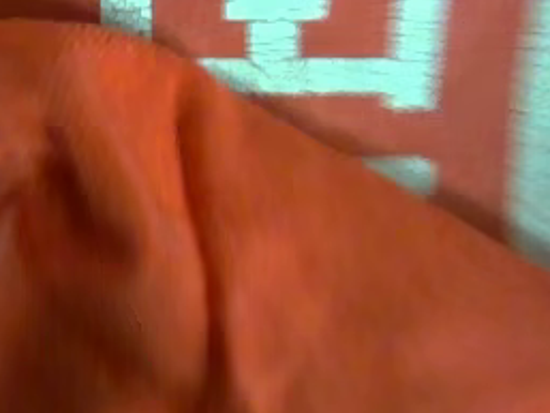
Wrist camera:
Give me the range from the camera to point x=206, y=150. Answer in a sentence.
In this image, the depth of point x=206, y=150 is roughly 8.4cm.
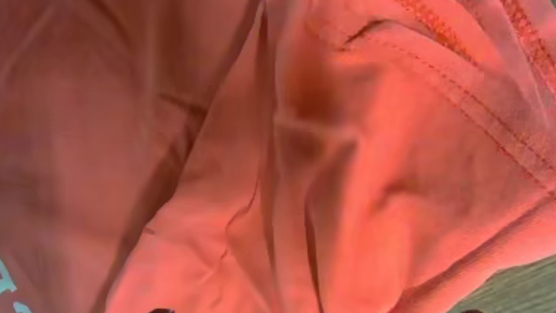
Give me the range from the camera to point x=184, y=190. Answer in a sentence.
In this image, the depth of point x=184, y=190 is roughly 21.0cm.
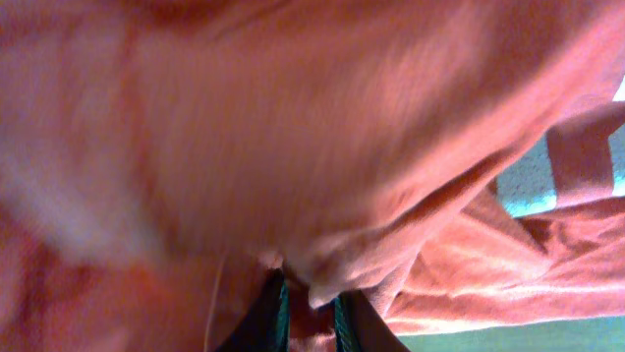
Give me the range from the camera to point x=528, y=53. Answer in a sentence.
In this image, the depth of point x=528, y=53 is roughly 7.6cm.
